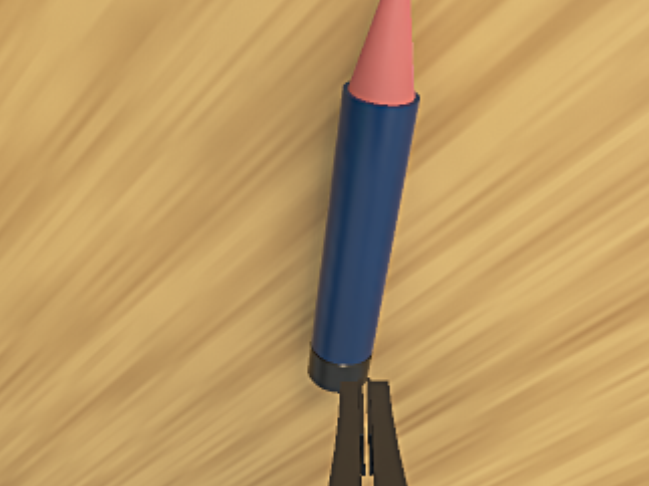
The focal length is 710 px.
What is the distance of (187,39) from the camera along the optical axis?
0.18 meters

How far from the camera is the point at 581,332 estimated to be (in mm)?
205

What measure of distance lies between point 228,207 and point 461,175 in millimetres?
66

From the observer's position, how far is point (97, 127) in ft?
0.65

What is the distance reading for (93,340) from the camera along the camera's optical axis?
23.9 cm

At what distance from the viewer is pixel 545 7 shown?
0.16 metres

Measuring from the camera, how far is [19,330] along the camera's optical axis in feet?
0.80

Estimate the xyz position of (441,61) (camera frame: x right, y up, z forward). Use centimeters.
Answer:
(2.8, 4.4, 17.3)

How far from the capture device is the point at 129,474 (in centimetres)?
27.2

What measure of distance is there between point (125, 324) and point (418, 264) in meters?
0.10

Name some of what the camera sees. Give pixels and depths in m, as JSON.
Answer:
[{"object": "marker", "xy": [366, 189], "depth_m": 0.173}]

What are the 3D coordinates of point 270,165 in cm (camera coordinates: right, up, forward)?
(-1.5, 2.1, 19.5)

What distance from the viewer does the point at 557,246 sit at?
0.631 feet
